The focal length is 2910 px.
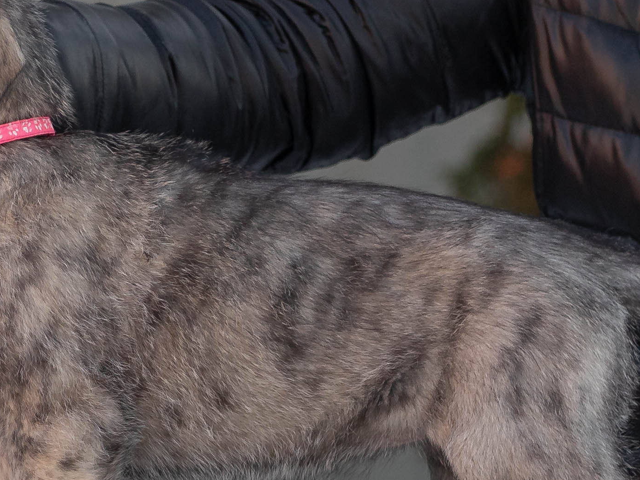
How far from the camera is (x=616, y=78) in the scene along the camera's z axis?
194 inches

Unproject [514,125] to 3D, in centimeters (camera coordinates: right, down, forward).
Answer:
(75, -44, 1129)

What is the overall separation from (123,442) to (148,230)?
1.30 feet

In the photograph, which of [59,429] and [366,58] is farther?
[366,58]

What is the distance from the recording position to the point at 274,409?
178 inches

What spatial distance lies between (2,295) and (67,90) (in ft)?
1.68

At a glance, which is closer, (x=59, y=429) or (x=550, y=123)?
(x=59, y=429)

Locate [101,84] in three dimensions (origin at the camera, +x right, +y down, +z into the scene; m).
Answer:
(-0.36, -0.26, 4.76)

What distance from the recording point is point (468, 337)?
430 cm

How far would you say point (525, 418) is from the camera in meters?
4.20

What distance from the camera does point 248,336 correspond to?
14.8ft

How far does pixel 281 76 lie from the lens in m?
5.00

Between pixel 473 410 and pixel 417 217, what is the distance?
0.45 m

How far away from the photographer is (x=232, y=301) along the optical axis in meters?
4.53

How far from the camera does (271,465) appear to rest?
4604 millimetres

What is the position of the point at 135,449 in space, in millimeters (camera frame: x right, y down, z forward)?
(-285, 324, 4478)

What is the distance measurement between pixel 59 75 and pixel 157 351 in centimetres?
52

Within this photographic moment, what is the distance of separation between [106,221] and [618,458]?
0.88m

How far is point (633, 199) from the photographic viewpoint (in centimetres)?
496

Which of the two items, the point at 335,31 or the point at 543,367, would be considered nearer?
the point at 543,367

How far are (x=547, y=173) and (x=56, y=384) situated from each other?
1.34m
